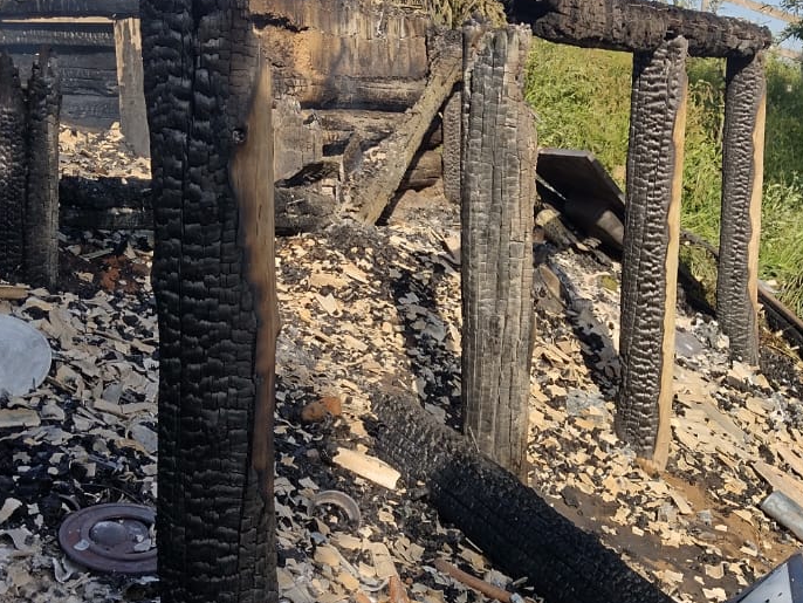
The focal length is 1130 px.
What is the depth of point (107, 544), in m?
3.855
